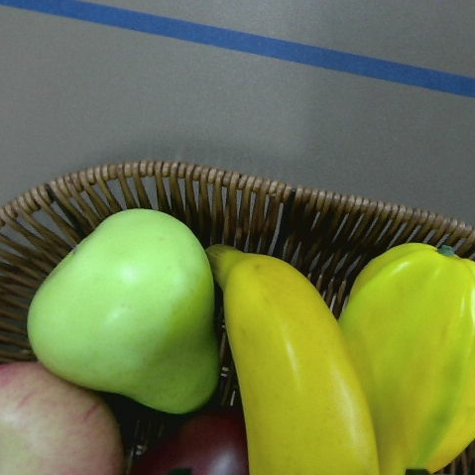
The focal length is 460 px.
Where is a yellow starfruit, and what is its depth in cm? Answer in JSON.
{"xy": [431, 347], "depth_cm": 15.3}
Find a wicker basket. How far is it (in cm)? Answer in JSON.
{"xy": [187, 186], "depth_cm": 19.4}
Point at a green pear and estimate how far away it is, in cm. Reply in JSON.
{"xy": [127, 307], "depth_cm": 15.9}
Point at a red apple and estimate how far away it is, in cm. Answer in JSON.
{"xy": [9, 419], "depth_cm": 15.7}
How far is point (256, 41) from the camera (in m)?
0.237
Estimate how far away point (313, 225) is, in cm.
20.1
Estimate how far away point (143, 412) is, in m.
0.210
